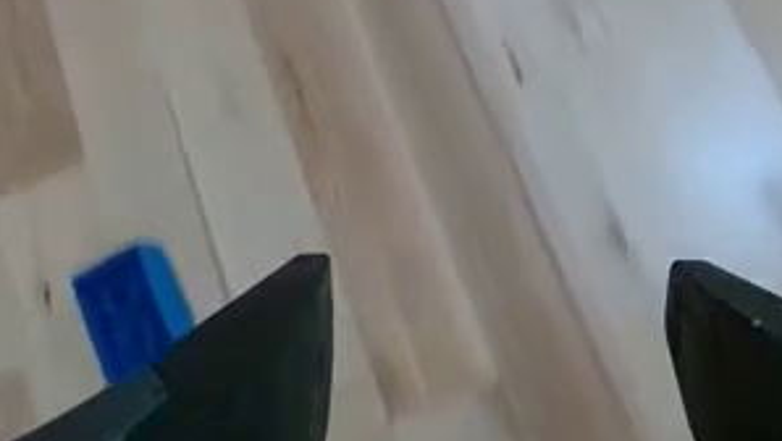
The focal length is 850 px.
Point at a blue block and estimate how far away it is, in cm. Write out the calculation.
Pixel: (137, 316)
Edges: (87, 330), (180, 288)
Size in pixels = √((180 − 87)² + (330 − 288)²) = 102 px
Real size ≈ 3.7 cm
Depth = focal length × real size ÷ size in pixels = 850 × 3.7 ÷ 102 = 30.8 cm
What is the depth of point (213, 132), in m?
0.354
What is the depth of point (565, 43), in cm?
32.9
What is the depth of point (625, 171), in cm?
31.3
